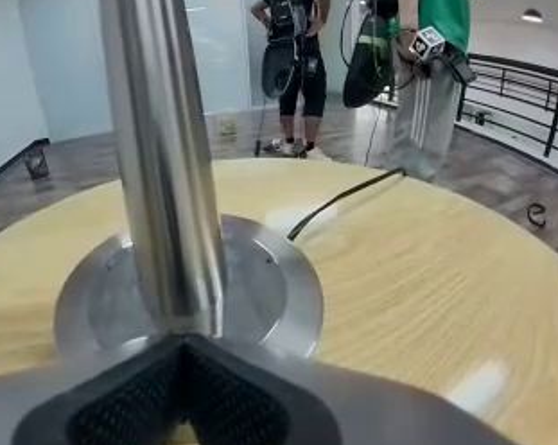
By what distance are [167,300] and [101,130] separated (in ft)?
14.566

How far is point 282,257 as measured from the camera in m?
0.176

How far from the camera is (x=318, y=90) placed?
1984 mm

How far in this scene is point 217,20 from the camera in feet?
11.192

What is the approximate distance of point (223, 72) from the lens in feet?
12.621

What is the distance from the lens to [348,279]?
20.8 cm

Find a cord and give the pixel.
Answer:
(363,185)

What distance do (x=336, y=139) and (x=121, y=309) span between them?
10.089ft

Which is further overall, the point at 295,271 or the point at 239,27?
the point at 239,27

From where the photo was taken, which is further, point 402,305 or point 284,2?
point 284,2

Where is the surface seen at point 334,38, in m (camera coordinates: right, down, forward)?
(1.162, -3.134, 4.365)

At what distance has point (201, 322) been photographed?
0.133 meters

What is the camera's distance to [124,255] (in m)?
0.160

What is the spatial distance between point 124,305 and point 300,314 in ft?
0.317

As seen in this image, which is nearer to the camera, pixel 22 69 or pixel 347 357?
pixel 347 357

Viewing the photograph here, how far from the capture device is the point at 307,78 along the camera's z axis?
1.886 m

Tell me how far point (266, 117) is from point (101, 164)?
8.013 ft

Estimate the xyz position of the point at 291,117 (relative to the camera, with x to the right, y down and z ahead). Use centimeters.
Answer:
(13.4, -86.4, 223.3)
